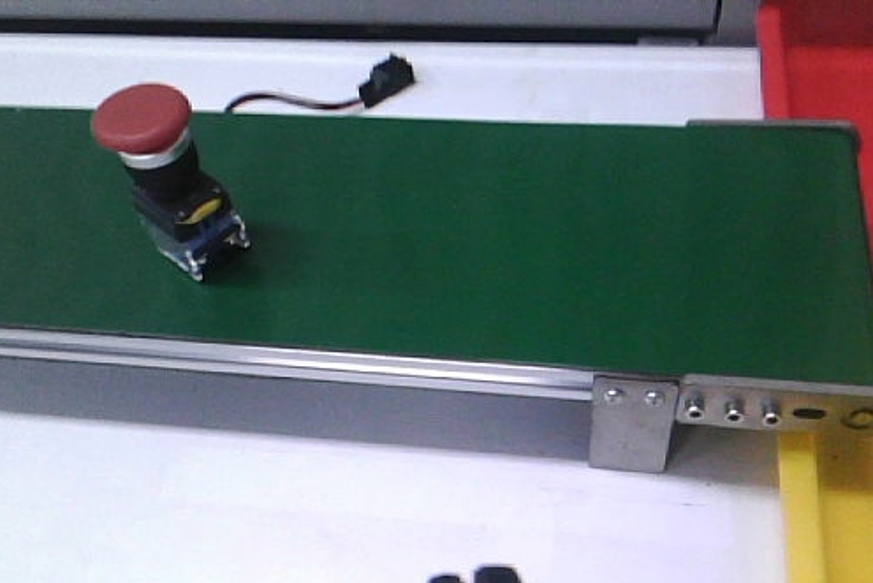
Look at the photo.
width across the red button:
0.037 metres
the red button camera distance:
0.329 metres
